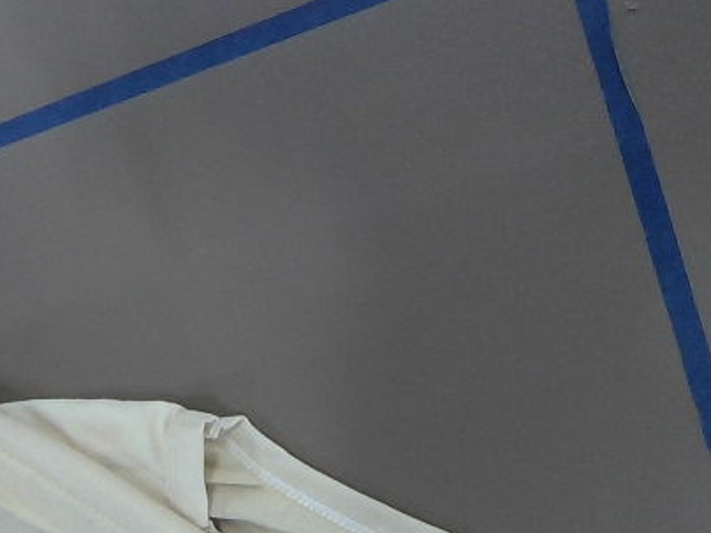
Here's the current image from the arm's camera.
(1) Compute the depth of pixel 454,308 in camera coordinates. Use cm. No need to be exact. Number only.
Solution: 31
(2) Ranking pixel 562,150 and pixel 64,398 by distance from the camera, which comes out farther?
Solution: pixel 64,398
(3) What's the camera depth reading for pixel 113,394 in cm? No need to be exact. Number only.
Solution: 34
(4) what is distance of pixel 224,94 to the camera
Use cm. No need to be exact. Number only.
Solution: 31
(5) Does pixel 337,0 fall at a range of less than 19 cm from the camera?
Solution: No
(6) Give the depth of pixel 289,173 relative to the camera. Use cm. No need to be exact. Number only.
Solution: 31
